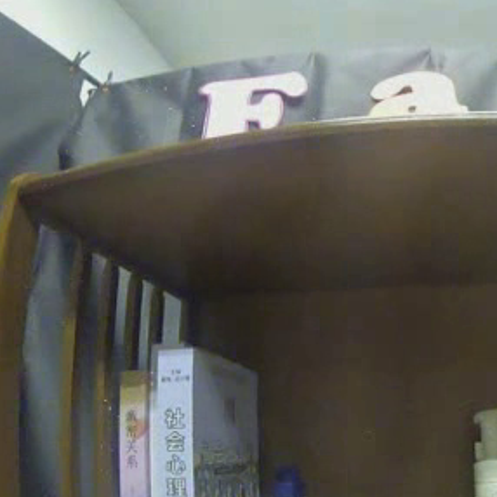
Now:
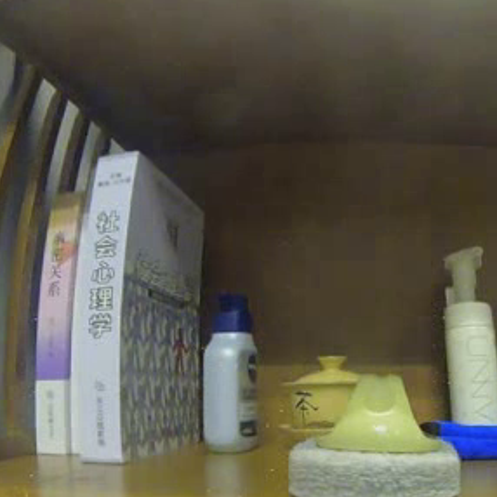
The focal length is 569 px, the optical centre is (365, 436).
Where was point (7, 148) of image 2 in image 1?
[74, 323]
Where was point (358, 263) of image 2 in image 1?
[400, 409]
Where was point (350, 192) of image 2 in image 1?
[389, 339]
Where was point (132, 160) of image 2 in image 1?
[189, 356]
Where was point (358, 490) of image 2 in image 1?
out of view
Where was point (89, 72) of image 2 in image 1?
[134, 247]
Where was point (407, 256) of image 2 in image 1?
[445, 397]
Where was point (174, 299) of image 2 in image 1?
[236, 466]
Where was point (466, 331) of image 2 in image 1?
[492, 486]
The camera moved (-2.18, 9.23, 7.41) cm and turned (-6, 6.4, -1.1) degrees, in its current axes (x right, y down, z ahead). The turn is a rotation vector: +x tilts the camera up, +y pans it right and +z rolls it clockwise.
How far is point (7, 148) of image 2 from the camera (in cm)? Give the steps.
In image 1: (74, 323)
Lens distortion: too large to triangulate
Depth ≈ 27.7 cm
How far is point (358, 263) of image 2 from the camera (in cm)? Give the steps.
In image 1: (400, 409)
Lens distortion: too large to triangulate
Depth ≈ 50.9 cm
